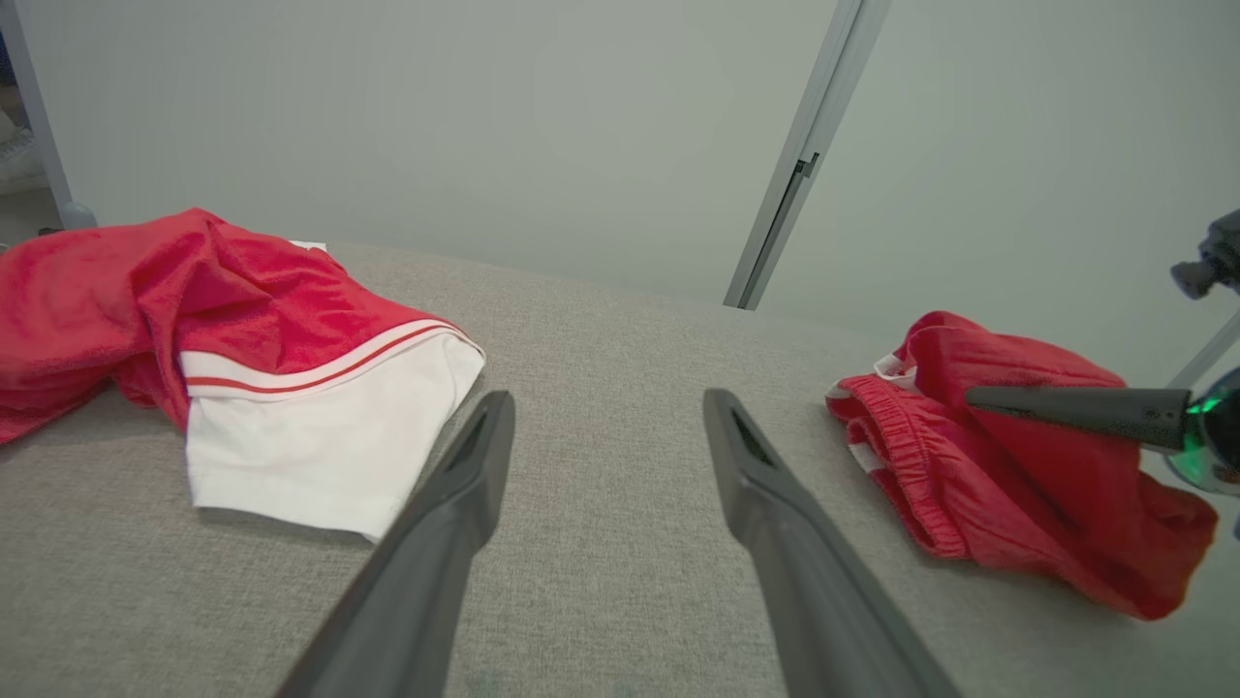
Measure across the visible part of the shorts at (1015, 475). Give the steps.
Real size ≈ 11.6 cm
Endpoints: (987, 567), (1057, 347)
Apparent size = √((1057 − 987)² + (567 − 347)²) = 231 px
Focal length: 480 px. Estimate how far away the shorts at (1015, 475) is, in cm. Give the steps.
Depth = focal length × real size / apparent size = 480 × 11.6 / 231 = 24.1 cm
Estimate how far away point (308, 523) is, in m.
0.17
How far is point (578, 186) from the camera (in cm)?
66.4
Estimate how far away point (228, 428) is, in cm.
19.0
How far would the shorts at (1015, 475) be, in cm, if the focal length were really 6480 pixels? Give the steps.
Depth = focal length × real size / apparent size = 6480 × 11.6 / 231 = 325.4 cm
